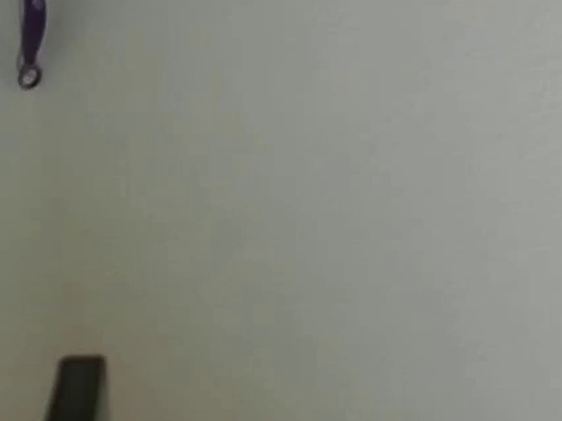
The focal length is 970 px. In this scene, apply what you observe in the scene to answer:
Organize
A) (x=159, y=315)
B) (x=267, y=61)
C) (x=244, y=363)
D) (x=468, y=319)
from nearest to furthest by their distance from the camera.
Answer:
(x=468, y=319)
(x=267, y=61)
(x=244, y=363)
(x=159, y=315)

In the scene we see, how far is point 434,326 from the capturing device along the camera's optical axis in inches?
40.71

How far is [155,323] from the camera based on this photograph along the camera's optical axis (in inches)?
52.96

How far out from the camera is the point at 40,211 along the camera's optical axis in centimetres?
146.0

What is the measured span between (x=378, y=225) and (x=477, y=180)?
0.131 m

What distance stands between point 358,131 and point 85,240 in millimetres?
533

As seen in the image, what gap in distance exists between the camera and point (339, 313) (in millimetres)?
1117

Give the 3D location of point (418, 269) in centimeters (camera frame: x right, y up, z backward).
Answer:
(14.2, -6.3, -103.5)

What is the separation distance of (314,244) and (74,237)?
464 mm

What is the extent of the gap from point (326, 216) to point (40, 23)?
1.722ft

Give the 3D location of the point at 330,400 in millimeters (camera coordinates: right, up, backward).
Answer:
(58, -227, -1149)

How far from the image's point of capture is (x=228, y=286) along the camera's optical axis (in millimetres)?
1235

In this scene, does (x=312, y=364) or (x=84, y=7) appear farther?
(x=84, y=7)

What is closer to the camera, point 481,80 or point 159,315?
point 481,80

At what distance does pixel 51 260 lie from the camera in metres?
1.478

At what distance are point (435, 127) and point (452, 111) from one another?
26mm

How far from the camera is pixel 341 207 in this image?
1.092 meters

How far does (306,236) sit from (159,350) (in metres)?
0.337

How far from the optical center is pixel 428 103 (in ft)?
3.263

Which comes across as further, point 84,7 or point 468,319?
point 84,7

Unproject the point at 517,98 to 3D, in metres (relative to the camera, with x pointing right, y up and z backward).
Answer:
(0.215, 0.101, -0.931)

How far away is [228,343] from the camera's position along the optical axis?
125.2 centimetres

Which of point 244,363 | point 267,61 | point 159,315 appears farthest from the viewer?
point 159,315
